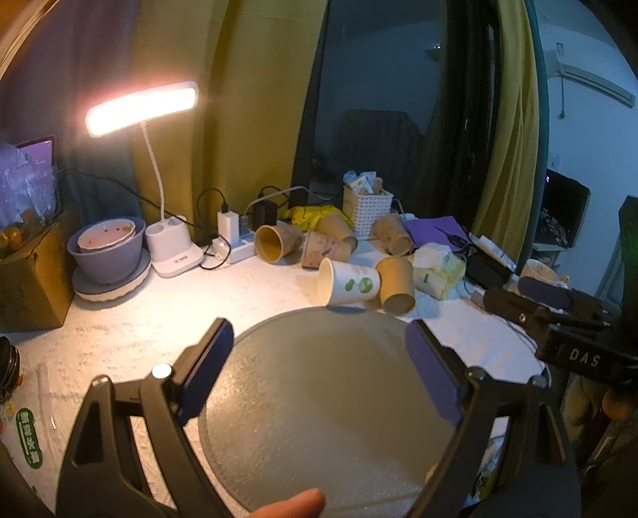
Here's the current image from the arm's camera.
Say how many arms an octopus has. Eight arms
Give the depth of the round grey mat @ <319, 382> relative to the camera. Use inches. 10
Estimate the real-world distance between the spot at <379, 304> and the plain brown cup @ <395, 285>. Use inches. 2
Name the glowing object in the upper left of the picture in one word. Lamp
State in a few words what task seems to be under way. Picking up or sorting cups
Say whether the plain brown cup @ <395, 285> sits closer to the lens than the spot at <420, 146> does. Yes
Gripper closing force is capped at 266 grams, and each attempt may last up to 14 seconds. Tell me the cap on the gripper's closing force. The closing force is capped at 266 grams.
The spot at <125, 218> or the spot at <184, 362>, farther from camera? spot at <125, 218>
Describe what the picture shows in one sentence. A gripper with two jaws reaches over a table holding a round grey mat, several paper cups, a lit desk lamp and various small items, with curtains and a window behind.
